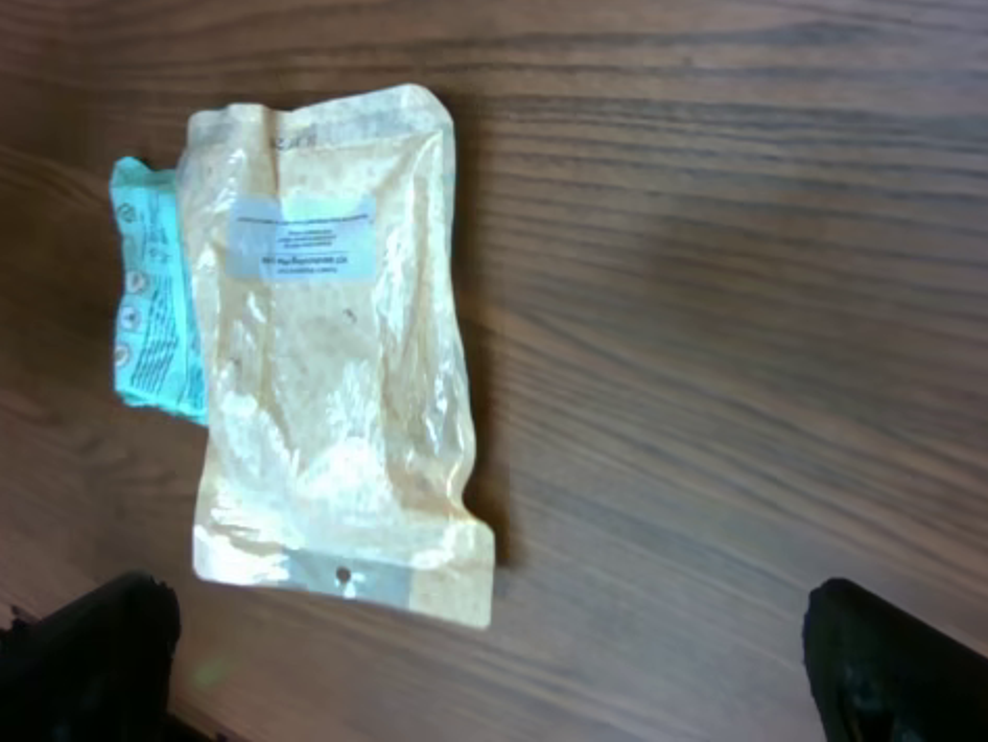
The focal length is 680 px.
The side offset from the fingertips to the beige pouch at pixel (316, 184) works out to 78 mm left.
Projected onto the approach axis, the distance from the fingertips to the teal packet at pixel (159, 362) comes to 229 mm.
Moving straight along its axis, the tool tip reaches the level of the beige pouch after 208 mm.
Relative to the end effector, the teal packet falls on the left.
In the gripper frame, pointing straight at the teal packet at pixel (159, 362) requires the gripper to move down.
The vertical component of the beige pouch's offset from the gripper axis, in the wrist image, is 23 mm up.
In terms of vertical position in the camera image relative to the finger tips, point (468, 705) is further down.
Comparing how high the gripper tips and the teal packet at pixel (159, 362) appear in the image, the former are lower.
